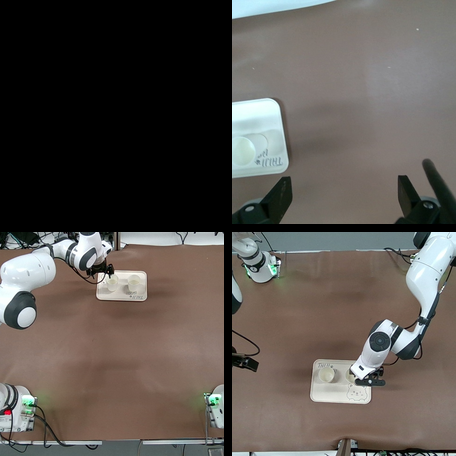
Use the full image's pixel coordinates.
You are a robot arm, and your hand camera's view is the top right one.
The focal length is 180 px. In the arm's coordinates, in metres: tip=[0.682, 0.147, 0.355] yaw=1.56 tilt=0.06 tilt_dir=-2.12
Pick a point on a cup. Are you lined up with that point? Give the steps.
Cup: at (241, 149)
Spot straight below the gripper: (357, 122)
Gap right in the picture ≈ -0.294 m
Gap up in the picture ≈ -0.055 m
Picture right, in the arm's axes = (cos(yaw), sin(yaw)) = (cos(1.56), sin(1.56)) = (0.011, 1.000)
Picture up, in the arm's axes = (-sin(yaw), cos(yaw)) = (-1.000, 0.011)
Move = gap right × picture right + gap up × picture up = -0.294 × (0.011, 1.000) + (-0.055) × (-1.000, 0.011) = (0.052, -0.295) m
New position = tip + move = (0.682, 0.147) + (0.052, -0.295) = (0.734, -0.148) m
Distance to move = √(0.052² + (-0.295)²) = 0.300 m
Lined up (within 0.02 m)? 0.300 ≥ 0.02, so no
